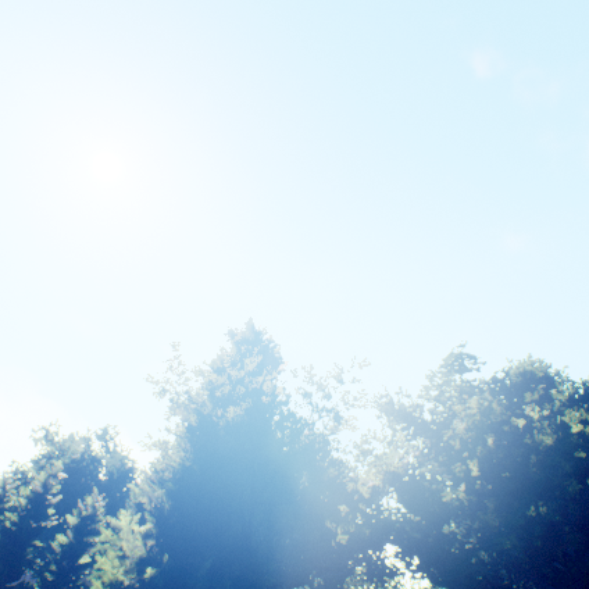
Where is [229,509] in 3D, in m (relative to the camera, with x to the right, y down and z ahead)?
(-4.10, 13.46, 26.69)

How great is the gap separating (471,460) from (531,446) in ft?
16.2

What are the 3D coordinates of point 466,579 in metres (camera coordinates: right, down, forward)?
(14.70, 25.02, 38.66)

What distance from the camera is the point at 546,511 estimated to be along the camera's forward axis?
33.4 metres

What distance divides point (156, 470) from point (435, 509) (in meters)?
26.4

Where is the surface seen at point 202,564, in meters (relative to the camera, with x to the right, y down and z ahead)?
(-5.03, 14.63, 22.86)

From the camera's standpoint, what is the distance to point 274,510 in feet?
142

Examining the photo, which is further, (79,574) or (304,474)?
(304,474)

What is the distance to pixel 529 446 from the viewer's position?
3880 cm

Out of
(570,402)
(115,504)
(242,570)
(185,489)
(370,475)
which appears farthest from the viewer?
(115,504)

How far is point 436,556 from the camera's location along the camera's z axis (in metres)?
40.2

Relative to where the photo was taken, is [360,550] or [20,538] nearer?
[20,538]

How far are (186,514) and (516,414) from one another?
3215 centimetres

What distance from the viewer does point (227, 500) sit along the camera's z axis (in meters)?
25.6

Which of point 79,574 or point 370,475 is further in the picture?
point 79,574

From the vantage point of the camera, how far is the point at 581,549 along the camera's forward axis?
36.2 metres

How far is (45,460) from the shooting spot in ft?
178

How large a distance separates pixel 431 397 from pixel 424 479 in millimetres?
8293

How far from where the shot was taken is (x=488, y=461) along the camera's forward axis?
3910 centimetres

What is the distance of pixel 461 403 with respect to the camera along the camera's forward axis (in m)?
47.7

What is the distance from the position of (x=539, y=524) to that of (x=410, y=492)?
10.8 metres

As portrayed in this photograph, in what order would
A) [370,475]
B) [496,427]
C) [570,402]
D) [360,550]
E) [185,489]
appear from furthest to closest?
[360,550]
[496,427]
[570,402]
[370,475]
[185,489]

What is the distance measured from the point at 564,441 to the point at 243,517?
84.8 ft
